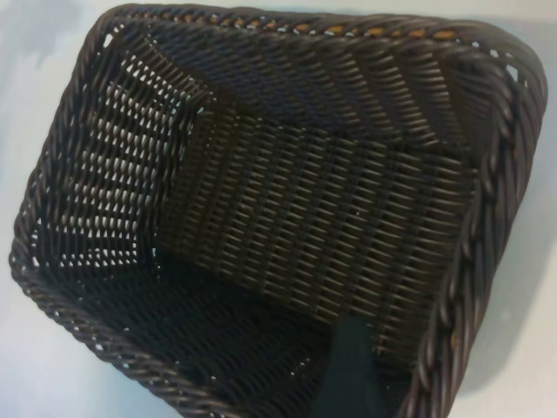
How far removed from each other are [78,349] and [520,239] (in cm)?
35.6

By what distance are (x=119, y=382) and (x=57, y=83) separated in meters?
0.329

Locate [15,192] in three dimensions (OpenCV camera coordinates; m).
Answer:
(-0.288, -0.007, 0.488)

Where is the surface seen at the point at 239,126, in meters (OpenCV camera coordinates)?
(-0.034, -0.060, 0.370)

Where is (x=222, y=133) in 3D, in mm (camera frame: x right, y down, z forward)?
(-50, -55, 376)

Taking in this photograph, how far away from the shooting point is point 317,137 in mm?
332

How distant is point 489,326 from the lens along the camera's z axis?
241 mm

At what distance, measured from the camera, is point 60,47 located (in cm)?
52.2

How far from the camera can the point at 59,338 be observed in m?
0.408

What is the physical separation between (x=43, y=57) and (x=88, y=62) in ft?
0.875

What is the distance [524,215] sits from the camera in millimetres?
251

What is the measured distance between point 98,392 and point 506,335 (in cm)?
30.6

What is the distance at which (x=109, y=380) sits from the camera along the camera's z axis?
36.2 cm

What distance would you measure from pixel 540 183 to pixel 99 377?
1.154ft

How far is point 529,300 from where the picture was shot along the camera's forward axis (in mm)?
237

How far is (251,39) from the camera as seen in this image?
258 millimetres

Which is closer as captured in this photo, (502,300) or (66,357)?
(502,300)

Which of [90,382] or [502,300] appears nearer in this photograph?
[502,300]

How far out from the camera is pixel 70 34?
523mm

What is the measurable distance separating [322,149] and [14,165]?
1.204ft
